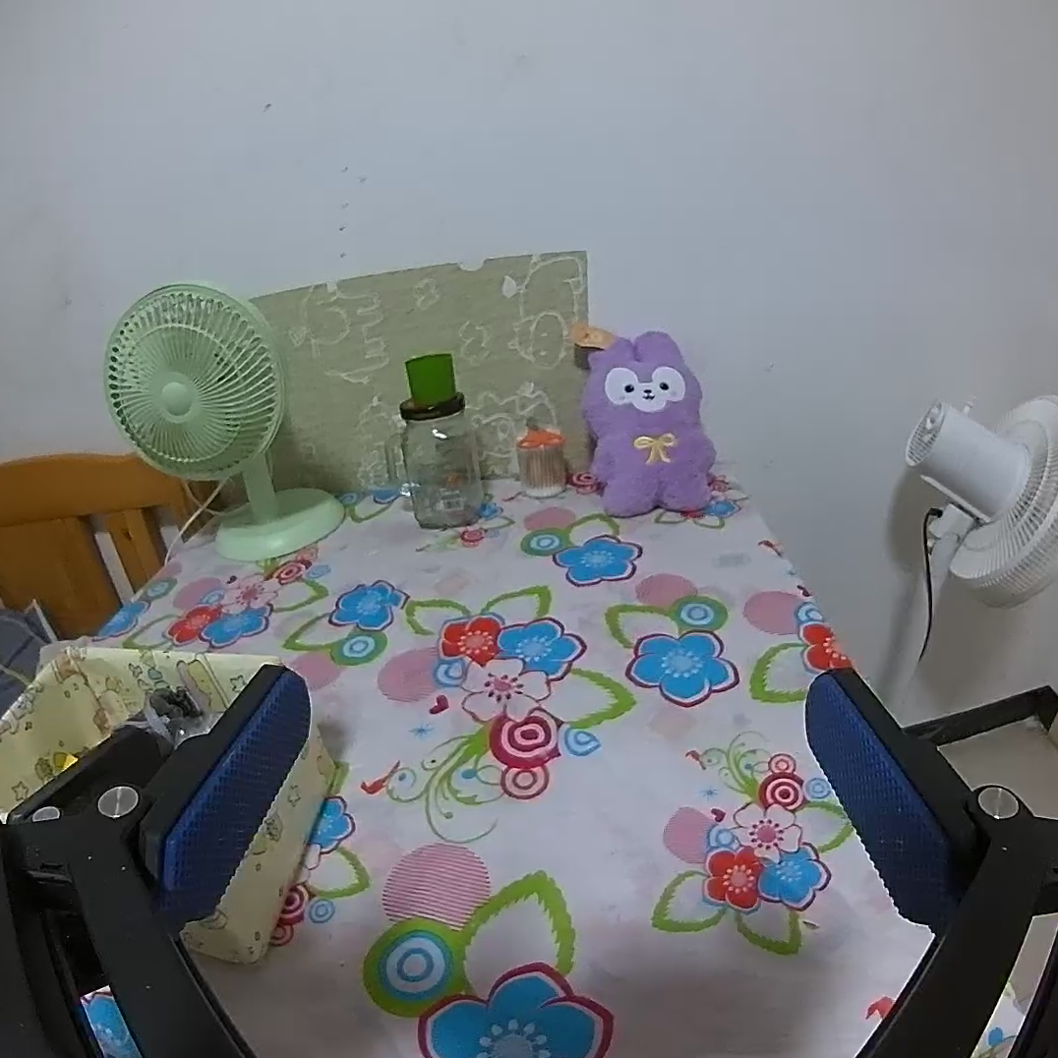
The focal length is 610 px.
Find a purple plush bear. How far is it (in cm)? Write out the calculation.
Pixel: (645, 396)
Endpoints: (593, 432), (699, 417)
Size in the image = √((699 - 593)² + (432 - 417)²) = 107 px
Actual size ≈ 12.1 cm
Distance from the camera = focal length × actual size / size in the image = 610 × 12.1 / 107 = 69.0 cm
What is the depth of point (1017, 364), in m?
0.730
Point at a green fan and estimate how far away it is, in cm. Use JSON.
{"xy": [197, 391], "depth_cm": 52.1}
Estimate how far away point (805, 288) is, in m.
0.705
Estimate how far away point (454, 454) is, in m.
0.652
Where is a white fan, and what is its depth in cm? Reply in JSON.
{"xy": [1028, 485], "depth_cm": 57.8}
